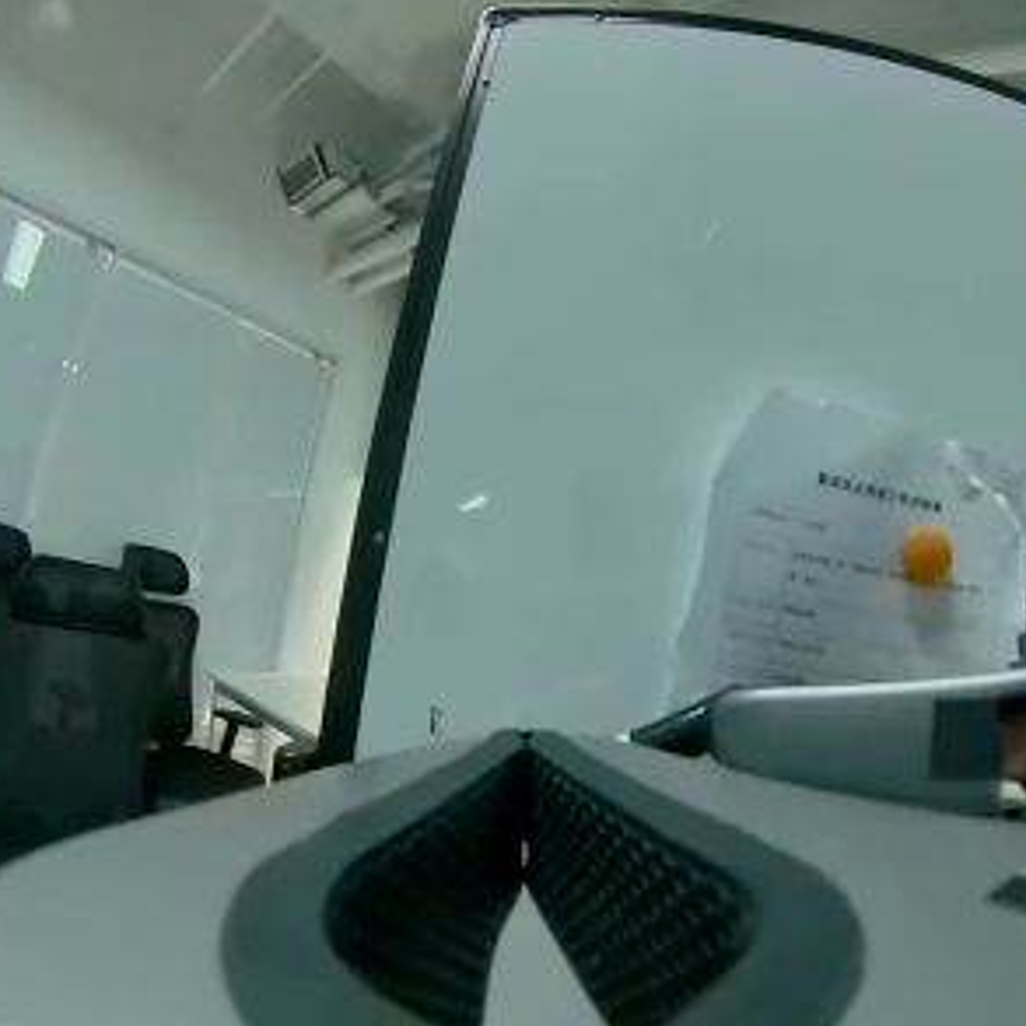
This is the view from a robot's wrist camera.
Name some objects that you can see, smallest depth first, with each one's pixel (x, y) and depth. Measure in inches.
orange round magnet: [926, 555]; 8.9 in
black office chair: [180, 775]; 55.9 in
white table: [285, 705]; 68.2 in
whiteboard: [183, 425]; 78.0 in

